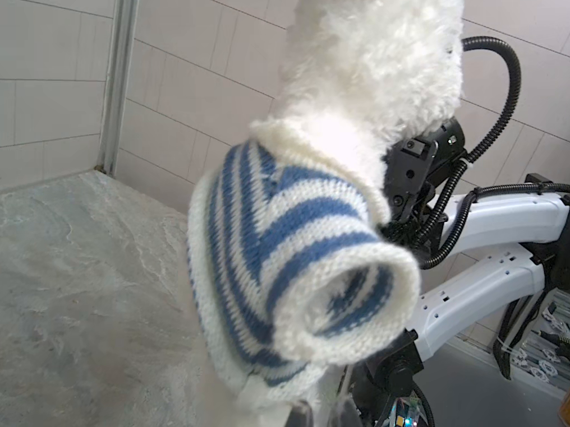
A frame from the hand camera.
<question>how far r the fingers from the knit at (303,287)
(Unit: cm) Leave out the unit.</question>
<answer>4</answer>
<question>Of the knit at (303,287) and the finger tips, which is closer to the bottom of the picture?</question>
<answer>the finger tips</answer>
